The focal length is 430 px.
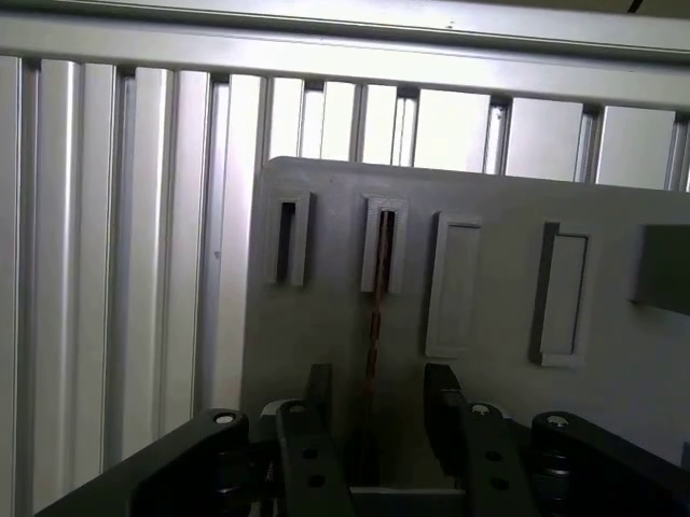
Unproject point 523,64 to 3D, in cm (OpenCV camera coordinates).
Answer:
(7.4, -8.3, 17.6)

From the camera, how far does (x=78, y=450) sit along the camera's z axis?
0.629 feet

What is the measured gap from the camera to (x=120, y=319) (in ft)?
0.615

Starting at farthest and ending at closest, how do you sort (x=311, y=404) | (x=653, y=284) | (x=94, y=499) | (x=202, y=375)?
1. (x=202, y=375)
2. (x=653, y=284)
3. (x=311, y=404)
4. (x=94, y=499)

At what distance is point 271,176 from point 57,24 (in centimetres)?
11.1

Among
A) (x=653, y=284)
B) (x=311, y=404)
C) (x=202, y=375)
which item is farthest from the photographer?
(x=202, y=375)

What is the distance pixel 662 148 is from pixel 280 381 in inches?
7.48

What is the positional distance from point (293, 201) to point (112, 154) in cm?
8.9

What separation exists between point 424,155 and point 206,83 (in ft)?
0.317

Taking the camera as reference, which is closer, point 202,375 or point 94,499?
point 94,499

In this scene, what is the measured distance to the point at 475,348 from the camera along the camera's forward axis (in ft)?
0.585

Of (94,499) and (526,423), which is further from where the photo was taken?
(526,423)

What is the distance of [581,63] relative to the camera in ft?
0.589

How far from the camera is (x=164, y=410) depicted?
0.190 m

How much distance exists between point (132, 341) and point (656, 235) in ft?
0.731

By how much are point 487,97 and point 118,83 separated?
0.157m

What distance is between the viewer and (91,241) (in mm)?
184

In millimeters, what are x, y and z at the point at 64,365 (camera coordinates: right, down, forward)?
(-126, 46, 189)

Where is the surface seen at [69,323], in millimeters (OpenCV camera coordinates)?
(-122, 27, 187)

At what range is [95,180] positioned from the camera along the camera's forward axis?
0.596 ft

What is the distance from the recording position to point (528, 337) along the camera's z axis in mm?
178

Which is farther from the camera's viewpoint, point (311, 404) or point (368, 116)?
point (368, 116)

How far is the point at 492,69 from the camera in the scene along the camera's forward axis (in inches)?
6.97
